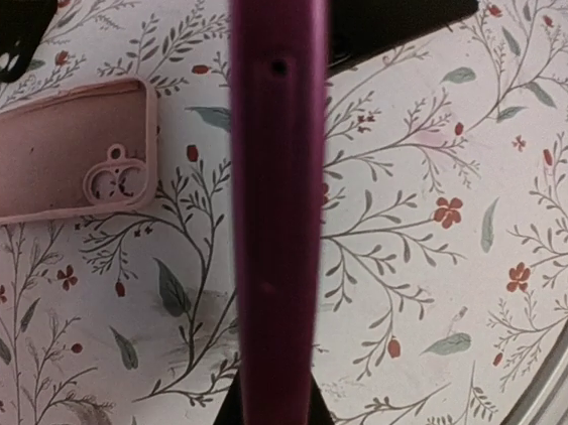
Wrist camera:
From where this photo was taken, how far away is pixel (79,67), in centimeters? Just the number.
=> 17.7
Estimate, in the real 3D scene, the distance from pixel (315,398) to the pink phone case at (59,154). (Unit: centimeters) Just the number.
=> 18.9
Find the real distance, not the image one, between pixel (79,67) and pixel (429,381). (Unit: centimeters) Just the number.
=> 27.9
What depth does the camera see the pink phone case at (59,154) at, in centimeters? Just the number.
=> 17.2
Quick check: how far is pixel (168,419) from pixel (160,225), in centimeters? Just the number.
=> 11.0
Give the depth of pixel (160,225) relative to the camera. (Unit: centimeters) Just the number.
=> 17.0
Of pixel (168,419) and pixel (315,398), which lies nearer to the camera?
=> pixel (315,398)
